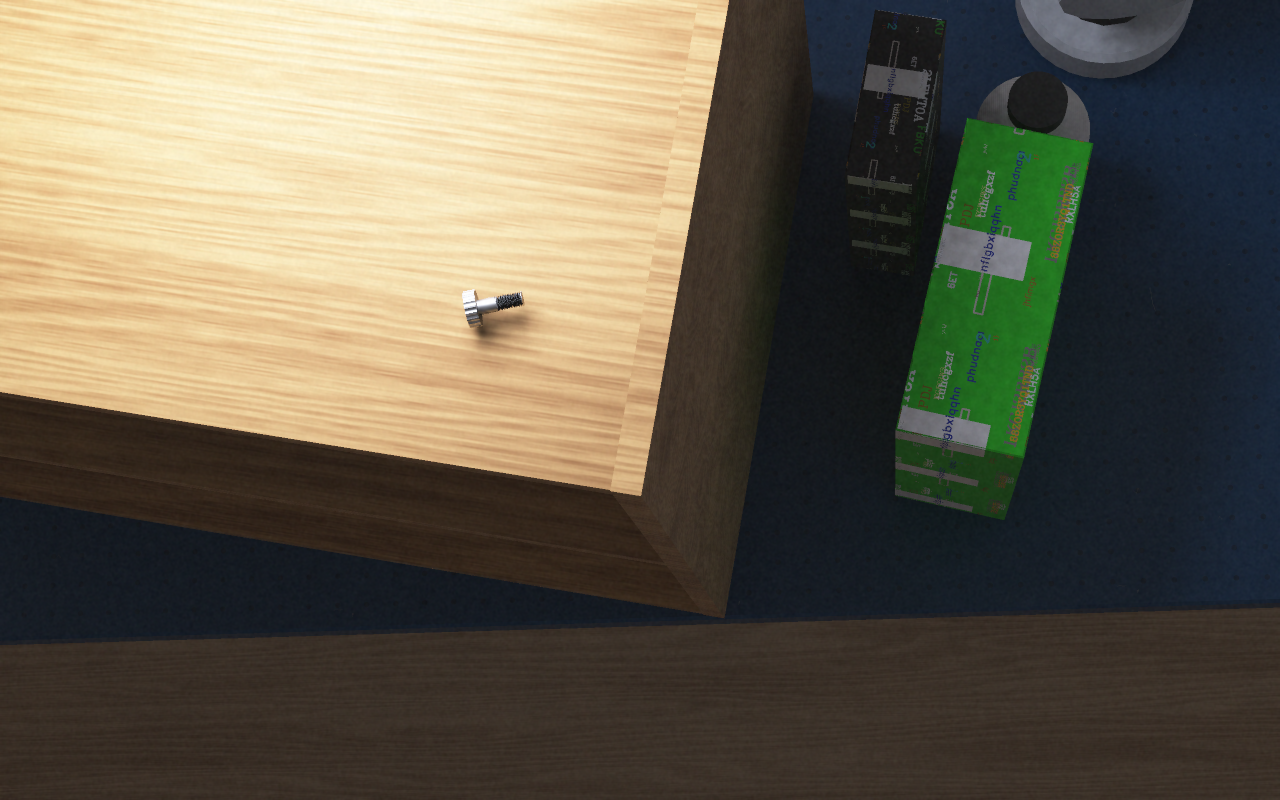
[request] what is distance between the spot at pixel (167, 789) and the bolt at (487, 305)
A: 3.24 m
B: 2.04 m
C: 1.28 m
D: 5.15 m
[reply] C
[request] What distance separates the box at (988, 317) from the camera?
A: 0.57 m
B: 0.14 m
C: 0.28 m
D: 1.16 m
[reply] D
[request] How far into the scene is the spot at pixel (780, 742), counting from the camera?
A: 3.80 m
B: 1.11 m
C: 2.05 m
[reply] C
[request] distance camera the bolt at (487, 305)
A: 0.92 m
B: 1.80 m
[reply] A
[request] How far into the scene is the spot at pixel (167, 789), counting from the camera?
A: 2.10 m
B: 0.99 m
[reply] A
[request] Which is nearest the camera out of the spot at pixel (1156, 9) and the spot at pixel (88, 754)?
A: the spot at pixel (1156, 9)
B: the spot at pixel (88, 754)
[reply] A
[request] In the actual world, the box at (988, 317) is how far from the spot at pixel (1051, 137)?
A: 0.18 m
B: 0.05 m
C: 0.09 m
[reply] C
[request] Tell me the distance between the camera and the spot at pixel (963, 293).
A: 1.17 m
B: 0.68 m
[reply] A
